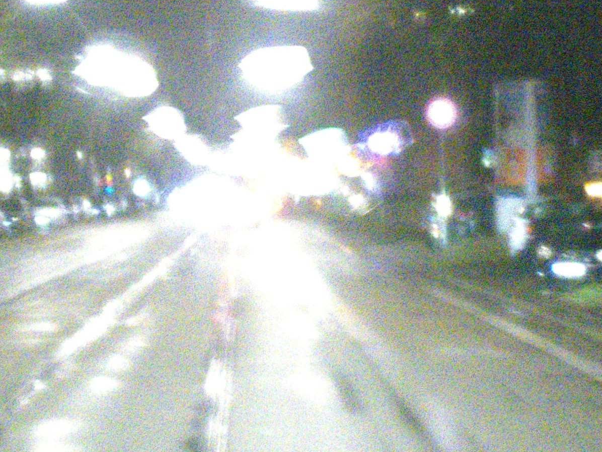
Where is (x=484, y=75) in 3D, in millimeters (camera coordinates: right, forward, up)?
(3899, 36666, 3173)

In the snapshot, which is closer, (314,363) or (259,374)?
(259,374)

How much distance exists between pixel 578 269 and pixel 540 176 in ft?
48.6

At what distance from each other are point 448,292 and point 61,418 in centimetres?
2575

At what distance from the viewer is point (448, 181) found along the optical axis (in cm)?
3679

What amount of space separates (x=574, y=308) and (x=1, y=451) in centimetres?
1247

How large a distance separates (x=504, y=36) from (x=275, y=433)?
26.4 metres

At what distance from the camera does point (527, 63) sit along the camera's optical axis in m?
36.5

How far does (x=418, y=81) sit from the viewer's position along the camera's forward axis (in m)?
36.7

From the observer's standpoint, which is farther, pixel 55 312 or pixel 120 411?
pixel 55 312

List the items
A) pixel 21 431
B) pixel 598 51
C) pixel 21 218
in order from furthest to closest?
pixel 21 218, pixel 598 51, pixel 21 431

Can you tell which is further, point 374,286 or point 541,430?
point 374,286

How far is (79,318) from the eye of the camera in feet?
67.5

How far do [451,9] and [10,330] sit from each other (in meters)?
20.0

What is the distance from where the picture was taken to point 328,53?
36.9 meters

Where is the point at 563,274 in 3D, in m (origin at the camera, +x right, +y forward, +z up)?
(3.75, 24.72, -0.68)

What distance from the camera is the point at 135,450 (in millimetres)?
10194

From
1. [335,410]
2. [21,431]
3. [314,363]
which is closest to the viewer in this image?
[21,431]

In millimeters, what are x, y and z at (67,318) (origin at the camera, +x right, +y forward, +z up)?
(-2808, 20707, -1104)

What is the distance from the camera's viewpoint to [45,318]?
20429 millimetres

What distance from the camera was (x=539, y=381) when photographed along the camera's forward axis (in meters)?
14.4

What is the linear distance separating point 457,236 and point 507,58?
388 cm

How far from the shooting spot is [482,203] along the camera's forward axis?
3677 centimetres
